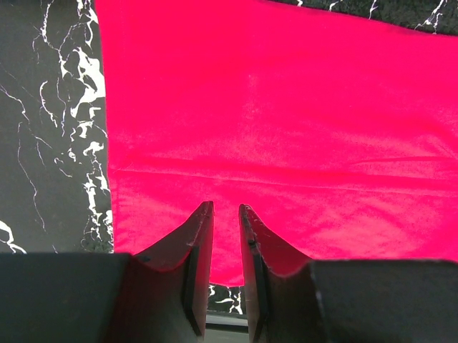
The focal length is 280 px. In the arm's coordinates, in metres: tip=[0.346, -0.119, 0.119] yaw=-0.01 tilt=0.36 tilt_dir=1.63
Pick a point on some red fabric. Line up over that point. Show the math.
Red fabric: pixel (312, 117)
Spot straight below the gripper: (231, 137)
Error right in the image ≈ 0.066 m
Error up in the image ≈ 0.021 m
Image right, in the arm's axes = (cos(yaw), sin(yaw)) = (cos(-0.01), sin(-0.01)) = (1.000, -0.010)
Image up, in the arm's axes = (-sin(yaw), cos(yaw)) = (0.010, 1.000)
Move = error right × image right + error up × image up = 0.066 × (1.000, -0.010) + 0.021 × (0.010, 1.000) = (0.066, 0.020) m
New position = tip + move = (0.346, -0.119) + (0.066, 0.020) = (0.412, -0.099) m
Length of the move = √(0.066² + 0.020²) = 0.069 m
Lined up before moving (within 0.02 m)? 0.069 ≥ 0.02, so no
